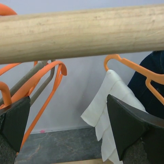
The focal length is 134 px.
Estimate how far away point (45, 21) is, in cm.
6.9
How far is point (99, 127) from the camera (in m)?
0.383
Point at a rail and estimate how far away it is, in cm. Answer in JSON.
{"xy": [78, 32], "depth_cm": 7.0}
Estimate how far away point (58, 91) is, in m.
0.499
